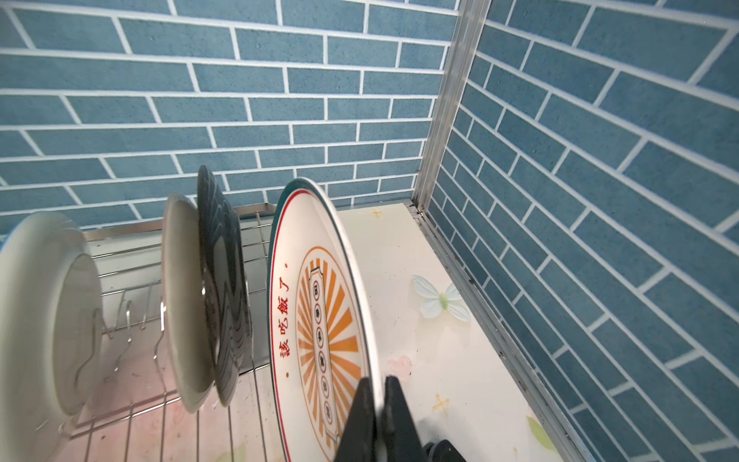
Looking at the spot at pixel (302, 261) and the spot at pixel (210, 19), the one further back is the spot at pixel (210, 19).
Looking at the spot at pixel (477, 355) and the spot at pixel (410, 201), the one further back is the spot at pixel (410, 201).
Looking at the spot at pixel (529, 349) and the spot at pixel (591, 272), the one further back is the spot at pixel (529, 349).
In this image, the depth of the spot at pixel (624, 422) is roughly 0.322 m.
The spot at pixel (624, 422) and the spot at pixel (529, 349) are 0.133 m apart.
